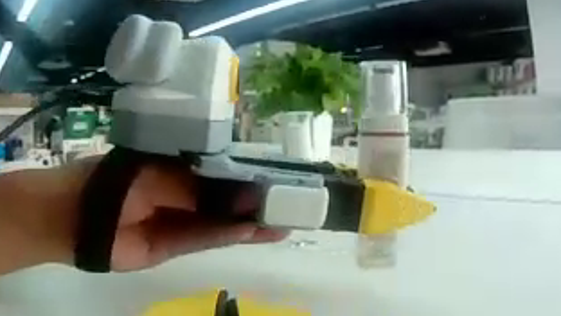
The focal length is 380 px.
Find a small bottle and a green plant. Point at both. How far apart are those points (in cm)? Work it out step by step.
Small bottle: pixel (382, 144), depth ~ 20.2 cm
Green plant: pixel (302, 81), depth ~ 95.5 cm
Offset in the image plane ~ 12.4 cm
Depth offset = 95.5 - 20.2 = 75.3 cm
Straight-line distance = sqrt(offset in the image plane**2 + depth offset**2) = sqrt(12.4**2 + 75.3**2) = 76.3 cm
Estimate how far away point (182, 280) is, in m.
0.25
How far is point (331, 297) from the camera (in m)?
0.22
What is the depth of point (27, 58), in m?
5.36
